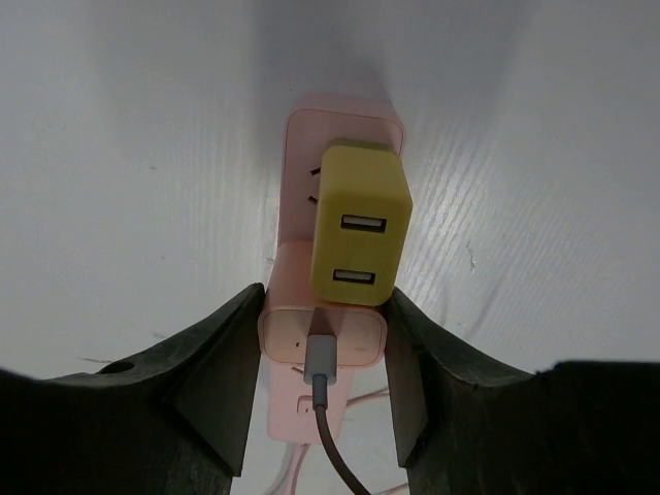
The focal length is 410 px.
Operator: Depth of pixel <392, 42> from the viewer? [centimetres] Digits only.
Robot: 14.9
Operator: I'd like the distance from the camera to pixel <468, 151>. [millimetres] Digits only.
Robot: 171
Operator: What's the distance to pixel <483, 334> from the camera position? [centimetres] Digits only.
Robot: 22.9
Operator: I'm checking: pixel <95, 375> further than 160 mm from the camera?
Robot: No
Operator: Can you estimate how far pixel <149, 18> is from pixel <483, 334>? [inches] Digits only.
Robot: 8.6
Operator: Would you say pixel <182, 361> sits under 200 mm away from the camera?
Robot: Yes
